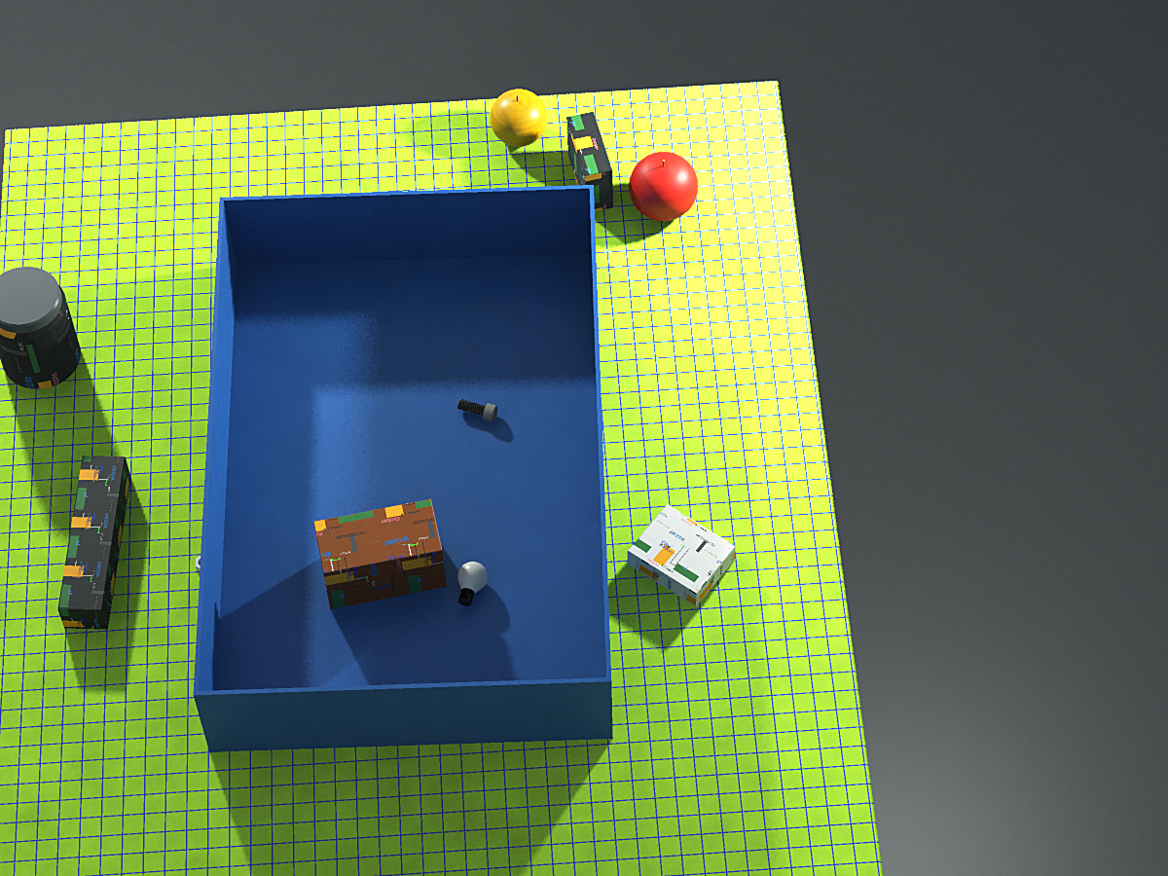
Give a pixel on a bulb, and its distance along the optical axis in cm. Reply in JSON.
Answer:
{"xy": [471, 581], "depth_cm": 292.7}

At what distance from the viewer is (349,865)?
2790 mm

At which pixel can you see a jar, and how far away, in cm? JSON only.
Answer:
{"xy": [36, 329], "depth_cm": 301.2}

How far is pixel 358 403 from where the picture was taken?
10.102 ft

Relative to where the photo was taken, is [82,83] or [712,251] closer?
[712,251]

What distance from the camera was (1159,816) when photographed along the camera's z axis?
380.2 cm

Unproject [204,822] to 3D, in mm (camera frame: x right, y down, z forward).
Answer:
(-370, 376, 2818)

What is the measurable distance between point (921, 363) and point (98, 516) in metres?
1.59

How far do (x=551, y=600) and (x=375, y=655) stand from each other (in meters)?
0.19

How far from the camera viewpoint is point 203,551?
284.6cm

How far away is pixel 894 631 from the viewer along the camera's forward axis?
396.1 centimetres

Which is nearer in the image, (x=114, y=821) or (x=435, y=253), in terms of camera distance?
(x=114, y=821)

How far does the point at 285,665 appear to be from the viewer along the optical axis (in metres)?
2.91

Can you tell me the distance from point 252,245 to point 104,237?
0.594 feet

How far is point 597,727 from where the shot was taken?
111.74 inches

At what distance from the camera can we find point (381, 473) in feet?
9.94

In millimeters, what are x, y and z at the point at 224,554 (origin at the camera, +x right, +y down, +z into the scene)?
(-371, 120, 2980)

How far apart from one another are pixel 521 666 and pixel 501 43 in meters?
1.85

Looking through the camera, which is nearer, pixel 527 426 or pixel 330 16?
pixel 527 426
